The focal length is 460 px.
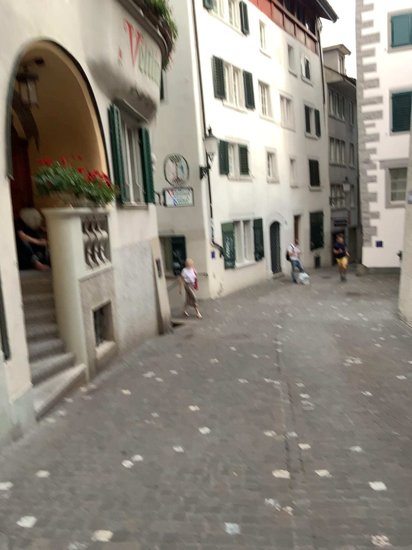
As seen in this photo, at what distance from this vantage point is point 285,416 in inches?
177

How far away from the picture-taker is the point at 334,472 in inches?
130

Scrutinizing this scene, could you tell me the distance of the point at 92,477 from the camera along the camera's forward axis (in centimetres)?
333

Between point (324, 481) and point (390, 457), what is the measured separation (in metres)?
0.65

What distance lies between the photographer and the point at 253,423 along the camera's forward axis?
4371mm

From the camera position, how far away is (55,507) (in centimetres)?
292

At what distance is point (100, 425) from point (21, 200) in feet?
8.21

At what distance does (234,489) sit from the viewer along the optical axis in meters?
3.13

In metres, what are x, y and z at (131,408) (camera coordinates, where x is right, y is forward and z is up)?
(-0.81, 4.87, -1.43)

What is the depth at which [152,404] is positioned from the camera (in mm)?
4996

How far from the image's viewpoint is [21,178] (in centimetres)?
483

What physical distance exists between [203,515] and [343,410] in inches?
87.1

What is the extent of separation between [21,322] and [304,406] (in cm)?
293

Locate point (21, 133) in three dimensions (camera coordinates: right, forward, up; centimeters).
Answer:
(-193, 477, 146)

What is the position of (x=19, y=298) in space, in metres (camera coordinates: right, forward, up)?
(-1.80, 4.40, -0.24)

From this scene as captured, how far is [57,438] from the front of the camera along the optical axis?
4082 mm

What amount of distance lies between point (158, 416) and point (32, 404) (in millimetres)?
1259
